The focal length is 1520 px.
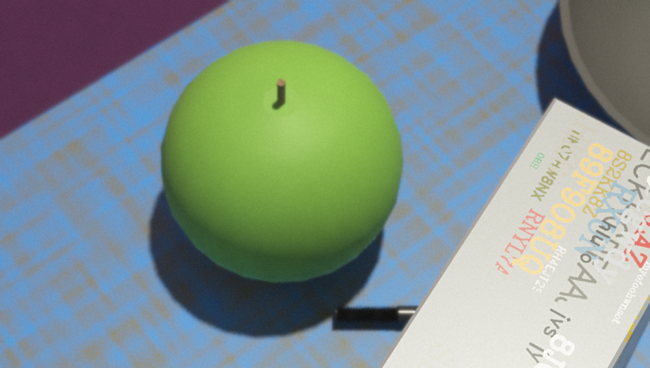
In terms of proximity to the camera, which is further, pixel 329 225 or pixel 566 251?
pixel 329 225

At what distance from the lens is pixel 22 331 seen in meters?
0.481

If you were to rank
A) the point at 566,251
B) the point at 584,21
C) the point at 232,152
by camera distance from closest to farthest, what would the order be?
the point at 566,251, the point at 232,152, the point at 584,21

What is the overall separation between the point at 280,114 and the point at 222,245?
0.044 m

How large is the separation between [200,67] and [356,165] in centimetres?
10.8

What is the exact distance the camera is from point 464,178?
512 mm

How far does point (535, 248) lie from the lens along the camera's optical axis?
29.7cm

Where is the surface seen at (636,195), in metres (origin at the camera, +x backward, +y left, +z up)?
(-0.303, -0.062, -0.002)

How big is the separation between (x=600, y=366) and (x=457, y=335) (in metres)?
0.027

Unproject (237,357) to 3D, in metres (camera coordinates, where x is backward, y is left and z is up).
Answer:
(-0.478, 0.028, -0.055)

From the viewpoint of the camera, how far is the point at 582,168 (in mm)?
306

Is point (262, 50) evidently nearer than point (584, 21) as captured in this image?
Yes

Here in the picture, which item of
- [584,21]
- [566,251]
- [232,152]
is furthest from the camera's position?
[584,21]

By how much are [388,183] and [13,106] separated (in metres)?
0.511

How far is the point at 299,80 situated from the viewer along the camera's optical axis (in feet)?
1.470

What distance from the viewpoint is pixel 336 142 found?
44.2 centimetres

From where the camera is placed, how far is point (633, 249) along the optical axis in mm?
297

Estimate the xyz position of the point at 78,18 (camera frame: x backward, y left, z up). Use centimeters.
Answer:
(-89.8, 14.5, 9.8)

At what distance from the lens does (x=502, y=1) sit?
54.8 cm

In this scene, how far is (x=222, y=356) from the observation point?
478mm

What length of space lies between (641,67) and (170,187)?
0.583 ft
